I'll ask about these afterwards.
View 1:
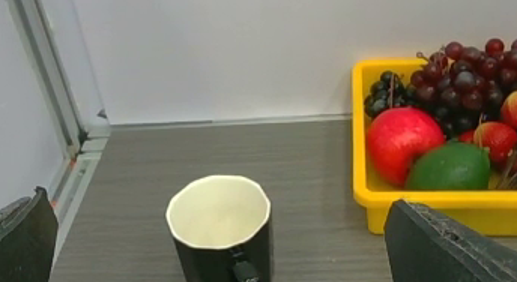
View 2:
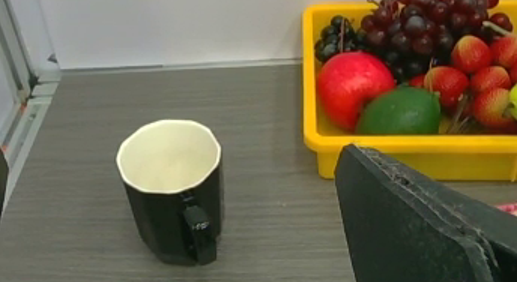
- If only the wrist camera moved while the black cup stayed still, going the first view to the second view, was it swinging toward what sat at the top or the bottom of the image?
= the bottom
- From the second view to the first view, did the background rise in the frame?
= no
